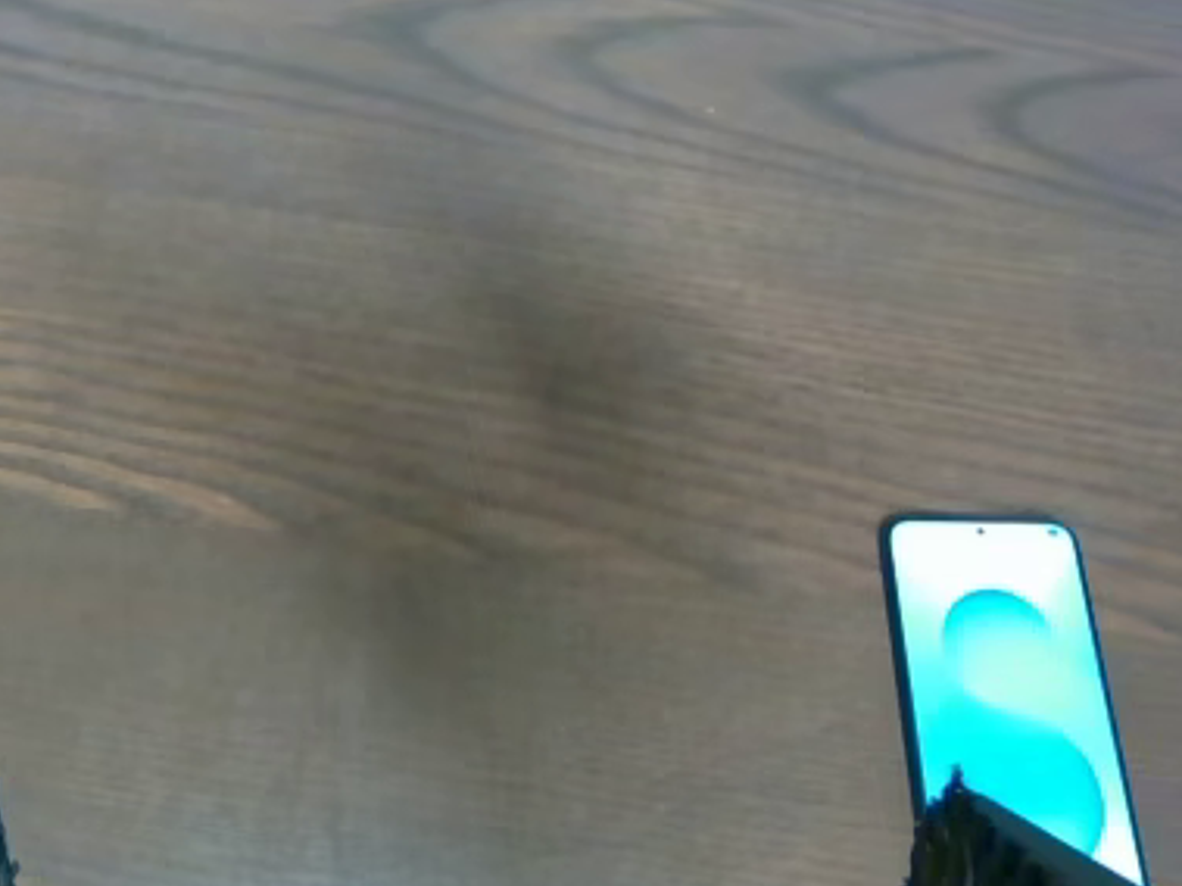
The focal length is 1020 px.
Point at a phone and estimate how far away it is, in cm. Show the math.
Location: (1002, 687)
Edge pixels: (903, 723), (1105, 684)
Apparent size = √((1105 − 903)² + (723 − 684)²) = 206 px
True size ≈ 7.8 cm
Distance = focal length × true size ÷ apparent size = 1020 × 7.8 ÷ 206 = 38.6 cm
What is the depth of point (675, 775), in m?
0.36
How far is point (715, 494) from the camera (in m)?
0.40
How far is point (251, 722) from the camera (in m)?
0.35
